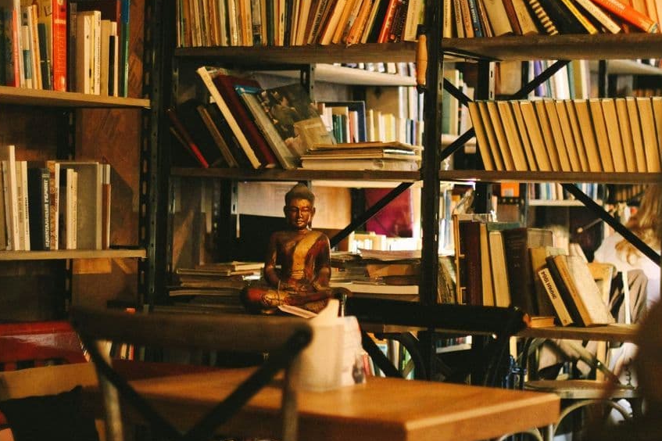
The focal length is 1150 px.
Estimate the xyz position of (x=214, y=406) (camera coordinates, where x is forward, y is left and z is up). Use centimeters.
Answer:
(184, 19, -30)

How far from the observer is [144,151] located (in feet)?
11.9

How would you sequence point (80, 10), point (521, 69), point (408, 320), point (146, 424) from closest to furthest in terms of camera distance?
point (146, 424) → point (408, 320) → point (80, 10) → point (521, 69)

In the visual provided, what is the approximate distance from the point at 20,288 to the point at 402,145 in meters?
1.24

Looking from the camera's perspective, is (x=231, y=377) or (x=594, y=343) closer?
(x=231, y=377)

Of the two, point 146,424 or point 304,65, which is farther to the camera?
point 304,65

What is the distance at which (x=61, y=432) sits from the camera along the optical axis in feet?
9.48

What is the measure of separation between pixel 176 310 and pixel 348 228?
2.07 feet

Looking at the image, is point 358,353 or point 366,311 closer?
point 358,353

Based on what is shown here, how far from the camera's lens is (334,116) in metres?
4.25

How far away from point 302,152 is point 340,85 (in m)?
1.16

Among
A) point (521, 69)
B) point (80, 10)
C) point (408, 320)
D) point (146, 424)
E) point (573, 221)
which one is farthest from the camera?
point (573, 221)

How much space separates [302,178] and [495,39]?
707 mm

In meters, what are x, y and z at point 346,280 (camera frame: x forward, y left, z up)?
(3.46, -0.05, -0.18)

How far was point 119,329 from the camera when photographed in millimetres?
1825

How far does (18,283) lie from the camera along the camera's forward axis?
350 cm

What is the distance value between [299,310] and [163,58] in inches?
42.9

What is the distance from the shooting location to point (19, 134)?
350 cm

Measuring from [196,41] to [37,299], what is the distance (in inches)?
37.4

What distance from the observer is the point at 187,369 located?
9.46 ft

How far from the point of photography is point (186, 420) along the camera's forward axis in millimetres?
1902

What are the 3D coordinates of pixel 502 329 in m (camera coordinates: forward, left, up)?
(2.57, -0.38, -0.24)

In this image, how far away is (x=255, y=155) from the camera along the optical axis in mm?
3512
